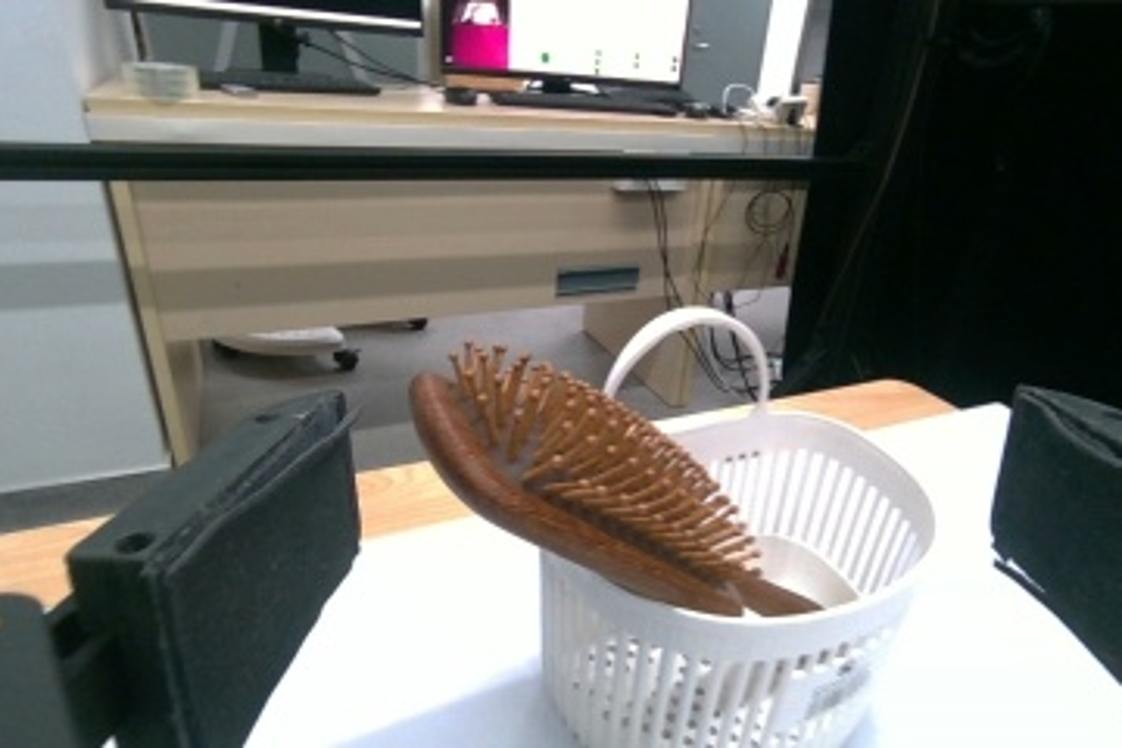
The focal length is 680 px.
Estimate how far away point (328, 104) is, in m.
1.22
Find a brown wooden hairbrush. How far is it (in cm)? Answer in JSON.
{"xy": [559, 462], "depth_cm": 18.2}
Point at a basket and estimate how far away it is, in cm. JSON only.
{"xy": [668, 677], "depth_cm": 21.8}
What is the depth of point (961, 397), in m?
1.52
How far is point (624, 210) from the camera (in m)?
1.51
